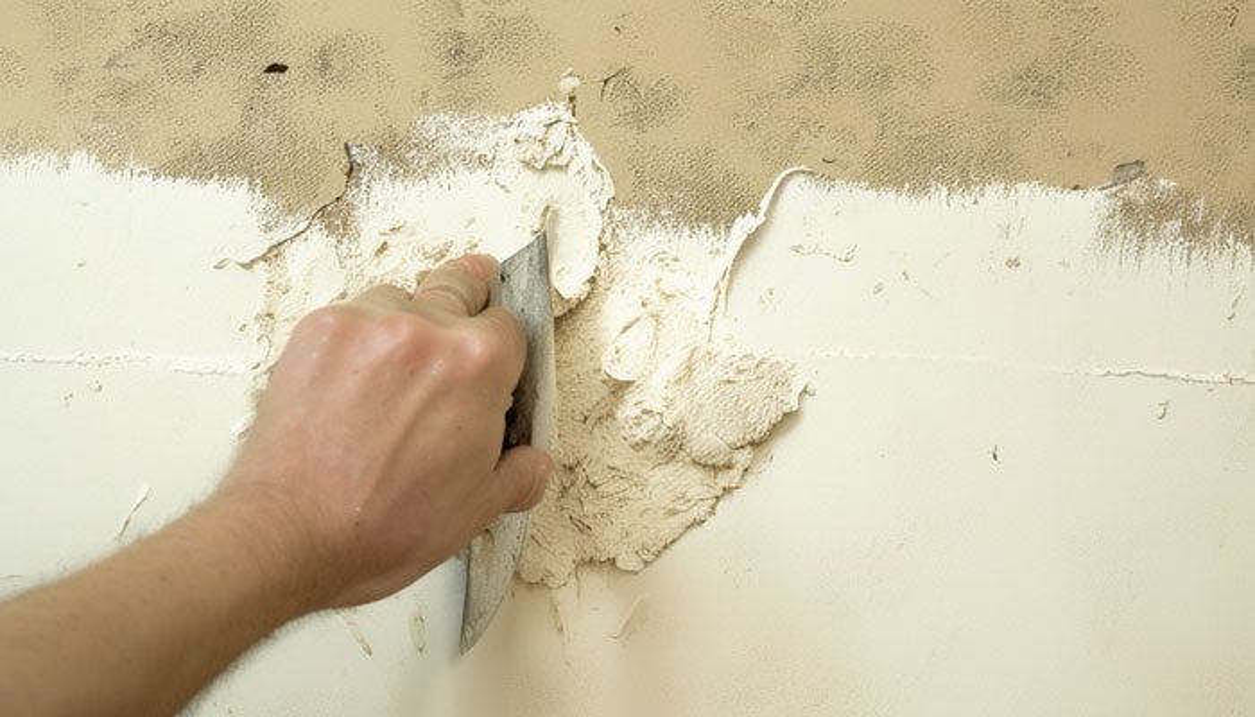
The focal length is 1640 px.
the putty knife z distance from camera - 58.7 centimeters.
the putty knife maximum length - 15.5 centimeters.
